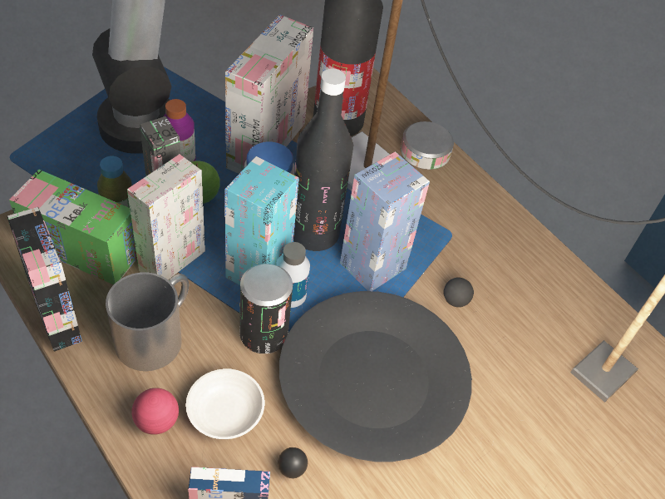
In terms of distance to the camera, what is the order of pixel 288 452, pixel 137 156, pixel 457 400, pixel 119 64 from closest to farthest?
1. pixel 288 452
2. pixel 457 400
3. pixel 119 64
4. pixel 137 156

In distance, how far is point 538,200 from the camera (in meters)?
2.44

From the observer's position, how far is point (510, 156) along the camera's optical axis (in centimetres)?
254.0

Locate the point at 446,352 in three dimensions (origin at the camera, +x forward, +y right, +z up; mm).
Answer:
(1125, 156, -140)

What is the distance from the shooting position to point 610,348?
115.5 centimetres

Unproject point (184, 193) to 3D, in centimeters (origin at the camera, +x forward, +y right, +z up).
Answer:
(107.6, -19.3, 7.3)

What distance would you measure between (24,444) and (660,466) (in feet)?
4.42

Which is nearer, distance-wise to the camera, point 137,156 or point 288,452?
point 288,452

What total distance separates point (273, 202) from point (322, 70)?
0.36 m

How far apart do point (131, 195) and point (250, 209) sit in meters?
0.15

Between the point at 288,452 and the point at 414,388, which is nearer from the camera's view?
the point at 288,452

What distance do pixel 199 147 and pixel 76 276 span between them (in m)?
0.31

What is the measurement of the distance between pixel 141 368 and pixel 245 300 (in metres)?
0.17

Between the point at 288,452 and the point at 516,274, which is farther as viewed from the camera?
the point at 516,274

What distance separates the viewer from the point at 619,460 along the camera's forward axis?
42.09 inches

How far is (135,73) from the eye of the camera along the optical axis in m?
1.21

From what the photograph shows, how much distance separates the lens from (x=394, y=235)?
1117mm

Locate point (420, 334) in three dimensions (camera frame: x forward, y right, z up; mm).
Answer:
(1145, 121, -118)

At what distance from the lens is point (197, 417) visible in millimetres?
1038

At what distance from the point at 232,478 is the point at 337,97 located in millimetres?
474

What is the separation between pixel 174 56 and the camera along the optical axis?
268.1cm

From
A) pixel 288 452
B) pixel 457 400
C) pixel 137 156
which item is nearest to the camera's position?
pixel 288 452

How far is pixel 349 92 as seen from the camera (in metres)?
1.31
